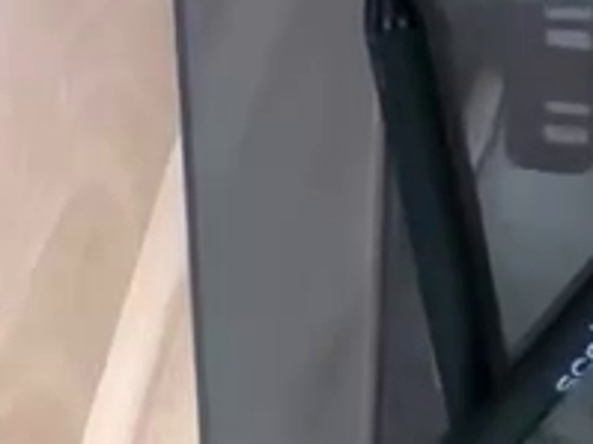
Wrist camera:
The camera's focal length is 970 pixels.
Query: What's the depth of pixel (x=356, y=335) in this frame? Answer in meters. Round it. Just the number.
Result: 0.19
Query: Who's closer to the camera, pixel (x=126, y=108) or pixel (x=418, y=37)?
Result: pixel (x=418, y=37)
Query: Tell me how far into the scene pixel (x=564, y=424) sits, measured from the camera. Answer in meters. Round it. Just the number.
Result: 0.18
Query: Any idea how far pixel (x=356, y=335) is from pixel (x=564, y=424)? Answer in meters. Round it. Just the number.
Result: 0.05
